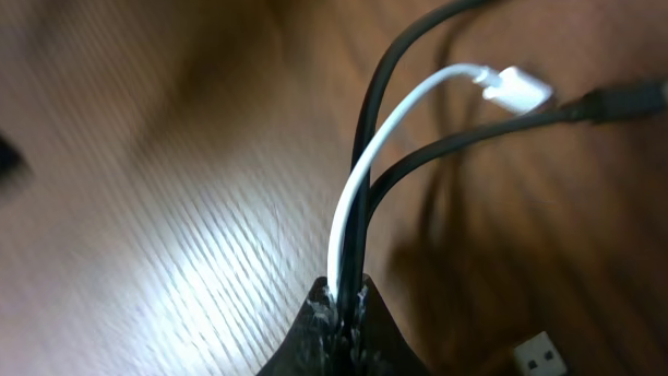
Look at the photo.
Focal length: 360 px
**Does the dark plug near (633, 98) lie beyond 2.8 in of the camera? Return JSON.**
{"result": true}

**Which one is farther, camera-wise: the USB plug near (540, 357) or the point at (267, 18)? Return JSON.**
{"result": "point at (267, 18)"}

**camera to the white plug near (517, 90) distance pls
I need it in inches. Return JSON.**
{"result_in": 5}

